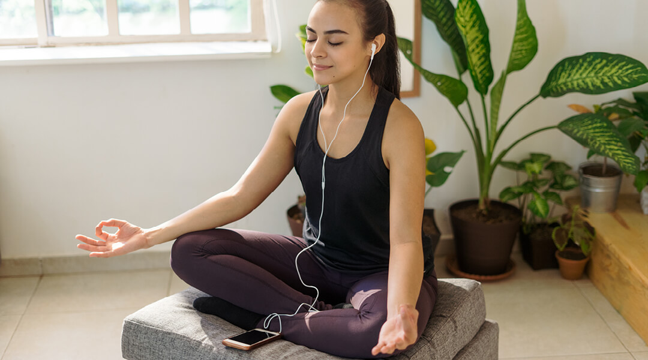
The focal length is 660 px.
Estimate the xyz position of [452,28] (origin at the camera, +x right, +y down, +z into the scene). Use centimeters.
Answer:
(48, -57, 249)

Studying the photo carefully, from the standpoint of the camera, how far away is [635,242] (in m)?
2.42

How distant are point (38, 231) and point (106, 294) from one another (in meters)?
0.43

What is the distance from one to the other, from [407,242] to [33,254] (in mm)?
1859

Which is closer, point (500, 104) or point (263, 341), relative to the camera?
point (263, 341)

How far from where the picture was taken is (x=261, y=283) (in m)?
1.67

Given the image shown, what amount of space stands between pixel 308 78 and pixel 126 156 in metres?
0.80

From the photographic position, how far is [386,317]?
1519 mm

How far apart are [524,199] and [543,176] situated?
6.5 inches

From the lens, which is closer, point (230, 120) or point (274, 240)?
point (274, 240)

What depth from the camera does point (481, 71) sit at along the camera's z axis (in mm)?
2408

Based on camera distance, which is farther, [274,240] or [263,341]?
[274,240]

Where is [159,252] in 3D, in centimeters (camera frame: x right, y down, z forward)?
(-70, 31, 282)

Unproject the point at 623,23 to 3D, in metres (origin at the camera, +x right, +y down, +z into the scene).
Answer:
(1.19, -0.62, 2.63)

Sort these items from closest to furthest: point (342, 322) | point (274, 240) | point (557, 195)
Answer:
point (342, 322), point (274, 240), point (557, 195)

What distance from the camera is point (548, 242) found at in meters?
2.71

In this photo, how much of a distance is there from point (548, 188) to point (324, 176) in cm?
136

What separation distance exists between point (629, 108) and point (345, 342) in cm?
185

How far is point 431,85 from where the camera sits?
2.69 metres

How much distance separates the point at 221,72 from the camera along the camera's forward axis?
2.61m

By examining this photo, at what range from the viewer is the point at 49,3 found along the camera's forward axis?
8.60 feet

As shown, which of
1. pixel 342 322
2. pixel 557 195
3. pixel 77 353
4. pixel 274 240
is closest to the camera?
pixel 342 322

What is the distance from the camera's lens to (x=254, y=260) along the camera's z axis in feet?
5.83
